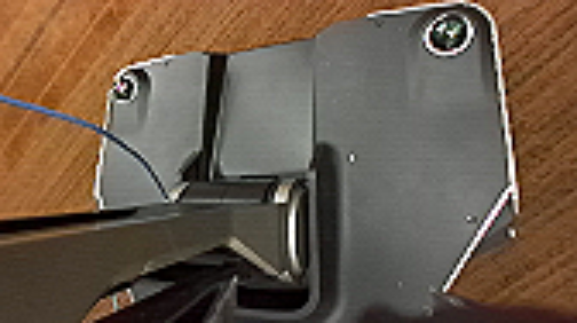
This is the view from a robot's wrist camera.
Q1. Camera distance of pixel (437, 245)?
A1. 37 centimeters

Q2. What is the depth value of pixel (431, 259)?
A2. 37 centimeters

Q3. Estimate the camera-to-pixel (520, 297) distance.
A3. 57 centimeters

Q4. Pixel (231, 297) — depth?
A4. 12 centimeters

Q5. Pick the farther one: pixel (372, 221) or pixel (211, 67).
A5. Pixel (211, 67)

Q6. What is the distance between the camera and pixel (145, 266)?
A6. 19 centimeters

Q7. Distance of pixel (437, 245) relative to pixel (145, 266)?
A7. 33 centimeters

